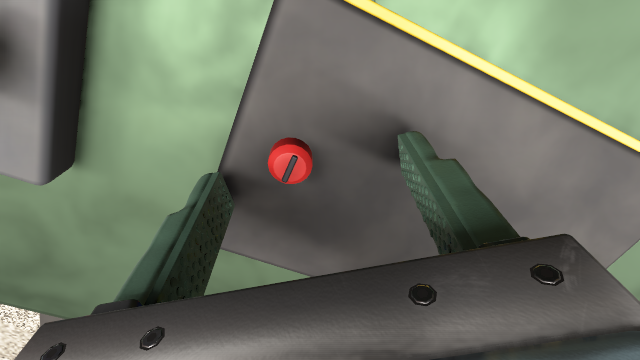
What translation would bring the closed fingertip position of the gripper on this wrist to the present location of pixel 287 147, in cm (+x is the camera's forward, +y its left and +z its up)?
(-1.0, 1.0, 1.0)

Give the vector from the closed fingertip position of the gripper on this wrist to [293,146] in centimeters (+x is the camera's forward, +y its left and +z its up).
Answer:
(-1.0, 0.8, 1.1)

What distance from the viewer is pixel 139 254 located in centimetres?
20.7

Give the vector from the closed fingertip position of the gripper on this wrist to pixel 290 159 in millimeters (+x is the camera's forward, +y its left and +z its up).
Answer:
(-11, 9, 5)

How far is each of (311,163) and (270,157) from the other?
0.02 m

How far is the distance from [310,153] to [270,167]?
0.75 inches

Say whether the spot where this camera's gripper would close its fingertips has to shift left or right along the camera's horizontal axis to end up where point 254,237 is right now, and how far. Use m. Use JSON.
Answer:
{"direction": "left", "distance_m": 0.031}

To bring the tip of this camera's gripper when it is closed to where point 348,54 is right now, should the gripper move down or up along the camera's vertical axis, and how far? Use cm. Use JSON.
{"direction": "up", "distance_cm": 4.7}

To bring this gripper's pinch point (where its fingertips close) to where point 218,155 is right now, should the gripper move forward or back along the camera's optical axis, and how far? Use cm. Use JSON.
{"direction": "forward", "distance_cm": 2.3}

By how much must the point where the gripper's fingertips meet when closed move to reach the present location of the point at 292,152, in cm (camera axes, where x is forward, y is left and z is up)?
(-1.1, 0.8, 0.8)

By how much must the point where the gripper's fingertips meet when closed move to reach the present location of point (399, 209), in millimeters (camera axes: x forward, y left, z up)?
(18, -45, -19)

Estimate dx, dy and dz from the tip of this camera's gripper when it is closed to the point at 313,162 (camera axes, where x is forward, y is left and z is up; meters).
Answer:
(0.004, -0.001, 0.004)

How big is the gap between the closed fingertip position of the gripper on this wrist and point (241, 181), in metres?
0.04

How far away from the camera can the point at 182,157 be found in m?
0.17

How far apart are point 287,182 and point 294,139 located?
2.0cm

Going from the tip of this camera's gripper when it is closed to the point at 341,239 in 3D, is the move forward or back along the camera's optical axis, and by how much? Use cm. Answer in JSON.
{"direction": "forward", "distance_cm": 2.7}

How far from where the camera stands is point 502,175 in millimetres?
162

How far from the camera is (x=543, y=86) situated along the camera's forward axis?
0.16m

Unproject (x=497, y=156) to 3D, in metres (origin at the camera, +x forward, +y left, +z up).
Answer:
(0.157, -0.084, 0.011)

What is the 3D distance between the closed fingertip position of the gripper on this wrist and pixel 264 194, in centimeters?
2.9
